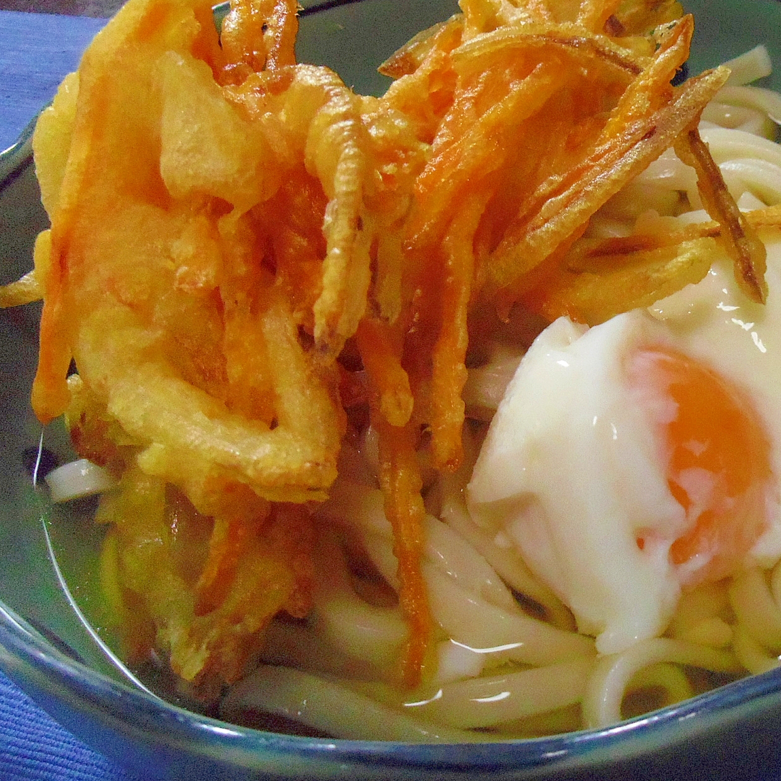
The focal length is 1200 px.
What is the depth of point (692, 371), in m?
0.191
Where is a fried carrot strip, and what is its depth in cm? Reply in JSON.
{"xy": [695, 231], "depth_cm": 20.1}
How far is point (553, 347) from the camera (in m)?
0.187
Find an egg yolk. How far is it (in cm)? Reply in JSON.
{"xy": [706, 460], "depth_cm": 18.5}
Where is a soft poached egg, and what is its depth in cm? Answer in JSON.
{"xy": [682, 448], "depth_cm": 18.4}
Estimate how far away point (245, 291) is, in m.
0.174
